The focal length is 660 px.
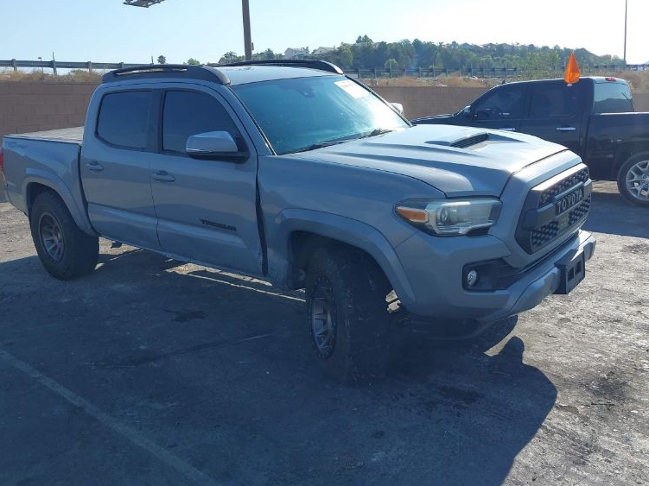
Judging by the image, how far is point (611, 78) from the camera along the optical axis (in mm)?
10339

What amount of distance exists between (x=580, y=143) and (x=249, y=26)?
10.1m

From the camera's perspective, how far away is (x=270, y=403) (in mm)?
4039

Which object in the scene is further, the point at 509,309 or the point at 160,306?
the point at 160,306

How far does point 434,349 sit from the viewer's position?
4.77 meters

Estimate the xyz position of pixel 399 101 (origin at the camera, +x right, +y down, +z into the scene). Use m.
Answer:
(2.42, -4.56, 21.24)

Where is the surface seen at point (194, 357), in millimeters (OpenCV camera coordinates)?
(-941, 833, 4783)

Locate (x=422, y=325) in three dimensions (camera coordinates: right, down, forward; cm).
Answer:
(57, 48, 386)

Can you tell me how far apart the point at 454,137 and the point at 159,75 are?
2.53 meters

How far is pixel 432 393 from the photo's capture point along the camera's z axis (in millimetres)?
4093

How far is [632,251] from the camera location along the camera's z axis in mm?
7158

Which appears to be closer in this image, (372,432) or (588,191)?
(372,432)

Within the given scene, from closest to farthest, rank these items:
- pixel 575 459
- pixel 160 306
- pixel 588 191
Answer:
pixel 575 459, pixel 588 191, pixel 160 306

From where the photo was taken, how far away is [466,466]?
3.30 m

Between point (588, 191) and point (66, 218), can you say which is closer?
point (588, 191)

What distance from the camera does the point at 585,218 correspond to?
4660 mm

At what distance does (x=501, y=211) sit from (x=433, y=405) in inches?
47.8

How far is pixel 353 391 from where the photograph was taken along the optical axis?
415 centimetres

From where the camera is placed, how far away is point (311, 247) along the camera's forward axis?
435cm

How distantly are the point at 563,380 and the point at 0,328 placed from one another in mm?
4436

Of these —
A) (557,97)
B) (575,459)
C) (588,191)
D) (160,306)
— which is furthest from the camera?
(557,97)

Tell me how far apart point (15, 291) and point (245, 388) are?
11.5 ft

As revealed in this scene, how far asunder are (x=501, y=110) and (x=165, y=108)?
691cm
